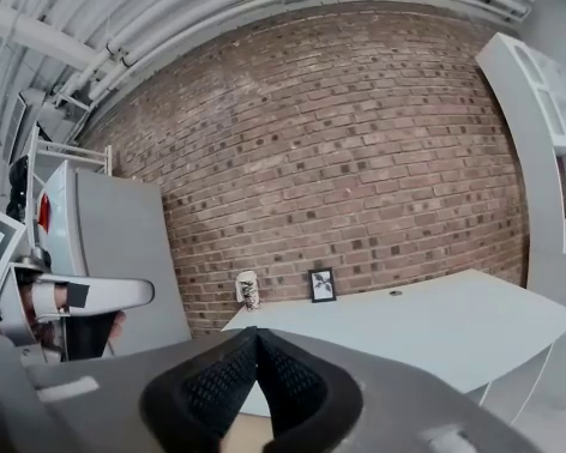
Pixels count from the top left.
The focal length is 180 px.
Quick one: depth of point column 392, row 126?
1. 765 mm
2. 289 mm
3. 177 mm
4. 470 mm

1.

Quick one: depth of point column 324, row 316?
1. 135 mm
2. 62 mm
3. 294 mm
4. 642 mm

4.

Quick one: depth of point column 263, row 155?
1. 861 mm
2. 3784 mm
3. 1805 mm
4. 411 mm

1.

Quick one: depth of point column 227, row 125?
1. 1347 mm
2. 887 mm

2.

Quick one: depth of point column 311, row 91?
1. 3943 mm
2. 816 mm
3. 1794 mm
4. 8666 mm

2.

Quick one: depth of point column 235, row 351?
1. 106 mm
2. 51 mm
3. 151 mm
4. 74 mm

4.

